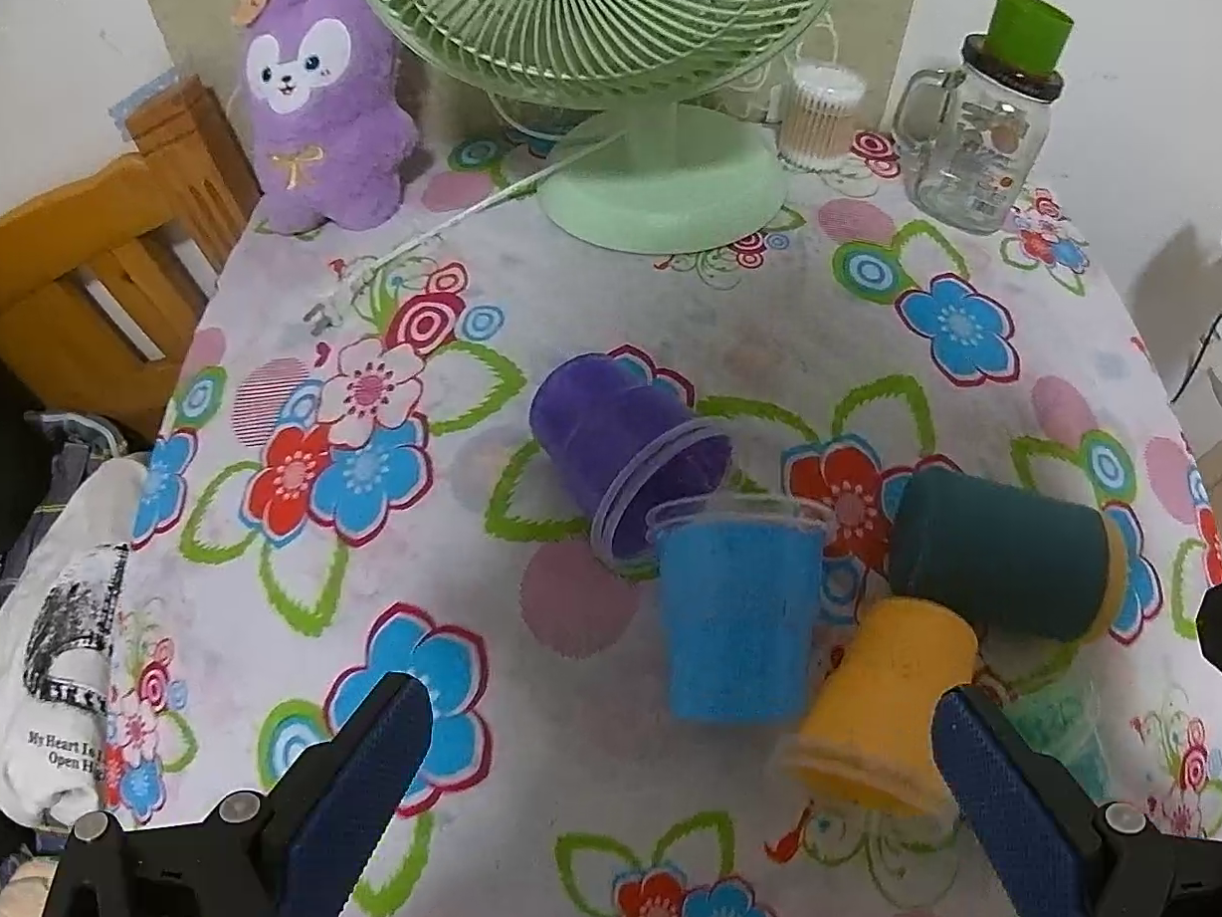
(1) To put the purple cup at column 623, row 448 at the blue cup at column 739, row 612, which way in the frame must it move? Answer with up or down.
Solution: down
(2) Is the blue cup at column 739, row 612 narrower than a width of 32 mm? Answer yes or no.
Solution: no
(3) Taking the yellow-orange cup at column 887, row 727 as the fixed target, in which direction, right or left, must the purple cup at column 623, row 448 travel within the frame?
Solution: right
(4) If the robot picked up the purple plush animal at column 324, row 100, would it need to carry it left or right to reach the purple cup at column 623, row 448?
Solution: right
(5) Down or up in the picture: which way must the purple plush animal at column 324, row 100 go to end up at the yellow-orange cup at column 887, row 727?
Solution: down
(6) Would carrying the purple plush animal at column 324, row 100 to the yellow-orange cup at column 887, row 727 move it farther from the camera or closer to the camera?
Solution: closer
